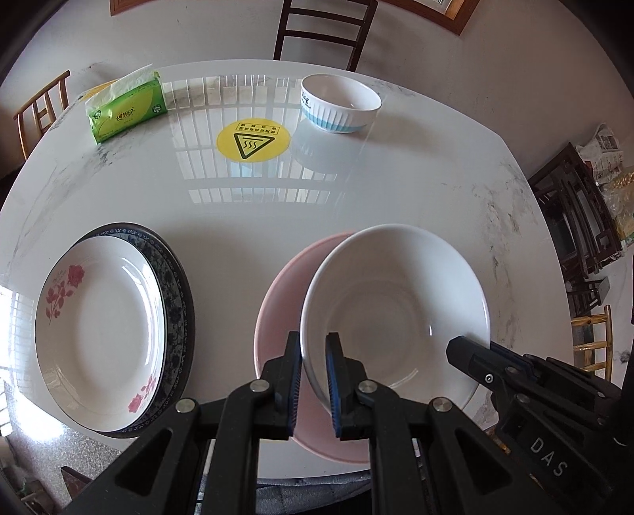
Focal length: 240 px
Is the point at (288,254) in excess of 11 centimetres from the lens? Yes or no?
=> yes
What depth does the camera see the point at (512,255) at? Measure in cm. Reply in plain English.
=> Relative to the camera, the point at (512,255) sits at a depth of 31.1 centimetres.
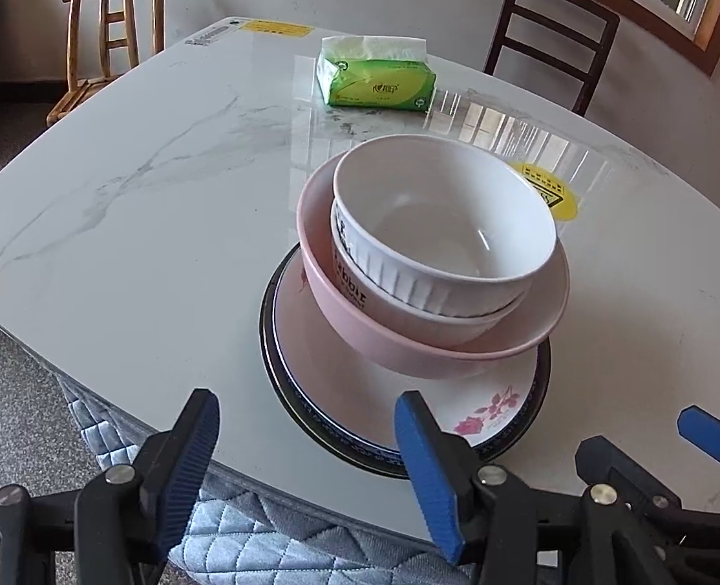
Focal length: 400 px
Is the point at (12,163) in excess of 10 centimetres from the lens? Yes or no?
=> yes
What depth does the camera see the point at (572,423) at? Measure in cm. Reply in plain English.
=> Relative to the camera, the point at (572,423) sits at a depth of 26.2 centimetres.
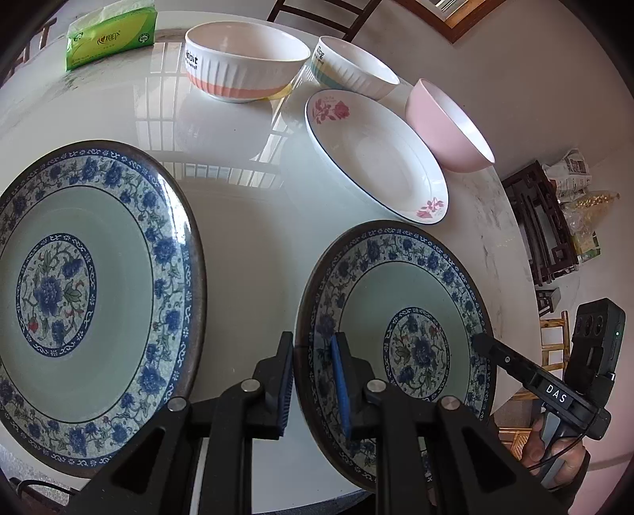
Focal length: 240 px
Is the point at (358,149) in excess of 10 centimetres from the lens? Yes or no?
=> yes
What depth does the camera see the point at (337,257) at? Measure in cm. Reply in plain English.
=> Relative to the camera, the point at (337,257) sits at a depth of 14.0 centimetres.
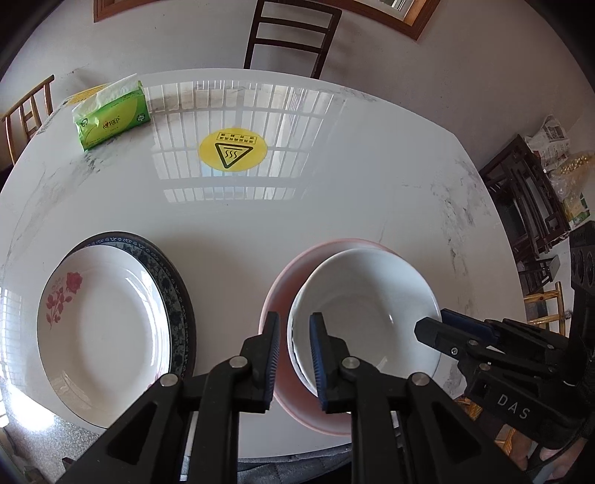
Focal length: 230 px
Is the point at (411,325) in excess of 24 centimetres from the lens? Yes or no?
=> no
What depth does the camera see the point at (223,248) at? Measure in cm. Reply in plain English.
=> Relative to the camera, the point at (223,248) sits at a depth of 23.6 centimetres.
